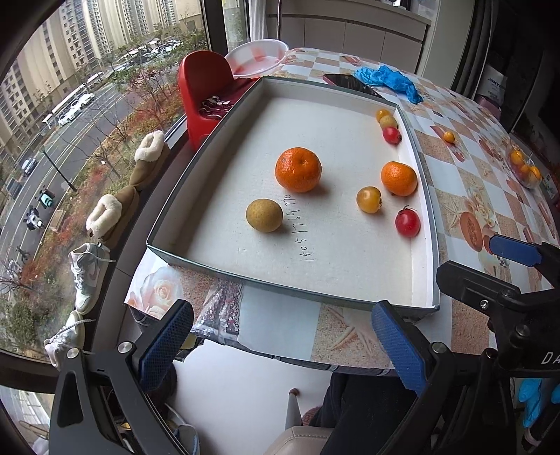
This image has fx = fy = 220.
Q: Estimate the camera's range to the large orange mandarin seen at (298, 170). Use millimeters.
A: 163 mm
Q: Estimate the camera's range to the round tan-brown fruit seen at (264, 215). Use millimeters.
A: 153 mm
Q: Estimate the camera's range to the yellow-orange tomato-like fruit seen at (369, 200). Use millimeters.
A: 168 mm
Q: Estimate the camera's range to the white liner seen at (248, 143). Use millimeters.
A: 224 mm
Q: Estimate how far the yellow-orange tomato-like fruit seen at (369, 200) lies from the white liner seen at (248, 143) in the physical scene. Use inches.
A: 5.7 in
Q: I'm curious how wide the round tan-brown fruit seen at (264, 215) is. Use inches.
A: 1.1 in
